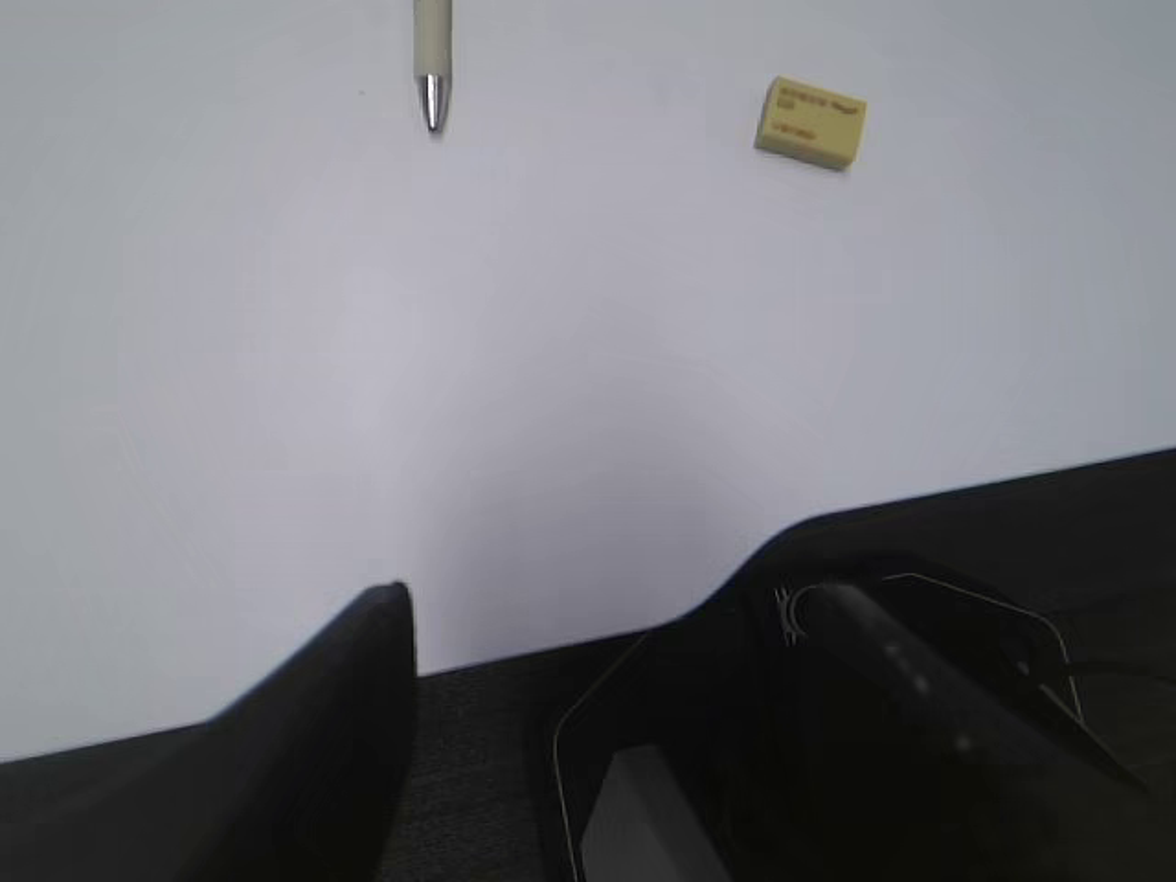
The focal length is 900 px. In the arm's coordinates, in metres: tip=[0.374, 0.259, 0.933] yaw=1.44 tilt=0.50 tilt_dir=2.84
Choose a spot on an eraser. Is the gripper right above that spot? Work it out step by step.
Eraser: pixel (811, 124)
Where the gripper would land: (548, 574)
Error right in the picture ≈ 0.084 m
Error up in the picture ≈ 0.147 m
Picture right, in the arm's axes = (cos(yaw), sin(yaw)) = (cos(1.44), sin(1.44)) = (0.130, 0.991)
Picture up, in the arm's axes = (-sin(yaw), cos(yaw)) = (-0.991, 0.130)
Move = error right × picture right + error up × picture up = 0.084 × (0.130, 0.991) + 0.147 × (-0.991, 0.130) = (-0.135, 0.102) m
Goal = tip + move = (0.374, 0.259) + (-0.135, 0.102) = (0.239, 0.361) m
Distance to move = √((-0.135)² + 0.102²) = 0.169 m
Lined up (within 0.02 m)? 0.169 ≥ 0.02, so no
